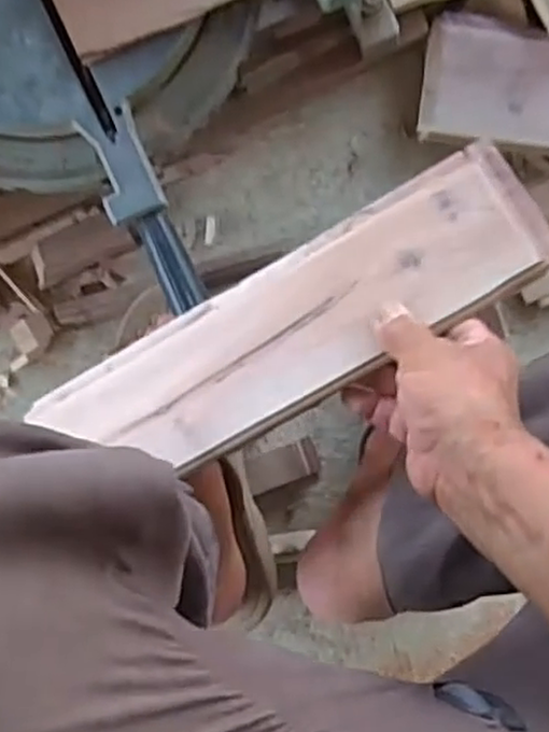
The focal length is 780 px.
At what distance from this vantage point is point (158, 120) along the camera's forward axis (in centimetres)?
56.1

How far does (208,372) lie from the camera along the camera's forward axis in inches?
20.41

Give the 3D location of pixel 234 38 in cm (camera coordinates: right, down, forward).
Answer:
(-2.9, -23.4, 56.0)

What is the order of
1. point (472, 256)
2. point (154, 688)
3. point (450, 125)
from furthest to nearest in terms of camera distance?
point (450, 125) → point (472, 256) → point (154, 688)

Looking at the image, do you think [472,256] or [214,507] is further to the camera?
[214,507]

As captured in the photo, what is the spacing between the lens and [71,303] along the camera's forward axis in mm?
637

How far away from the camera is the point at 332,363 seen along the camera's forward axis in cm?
48.9

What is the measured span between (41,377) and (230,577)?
0.750ft

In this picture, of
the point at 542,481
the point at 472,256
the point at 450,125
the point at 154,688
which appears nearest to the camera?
the point at 154,688

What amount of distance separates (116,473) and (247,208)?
444 mm

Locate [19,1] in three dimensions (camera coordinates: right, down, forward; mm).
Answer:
(-170, -244, 528)

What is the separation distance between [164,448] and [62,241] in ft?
0.745

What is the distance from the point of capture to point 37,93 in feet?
1.755

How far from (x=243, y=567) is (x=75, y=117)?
345 millimetres

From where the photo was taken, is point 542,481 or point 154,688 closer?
point 154,688

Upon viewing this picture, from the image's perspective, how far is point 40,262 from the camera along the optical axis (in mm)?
640

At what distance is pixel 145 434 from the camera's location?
0.516 metres

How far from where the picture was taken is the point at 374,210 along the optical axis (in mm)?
510

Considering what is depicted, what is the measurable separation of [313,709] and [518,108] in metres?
0.467

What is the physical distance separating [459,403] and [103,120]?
31.3 cm

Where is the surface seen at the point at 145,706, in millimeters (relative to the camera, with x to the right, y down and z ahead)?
(-36, 95, 220)

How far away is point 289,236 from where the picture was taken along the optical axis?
2.092ft
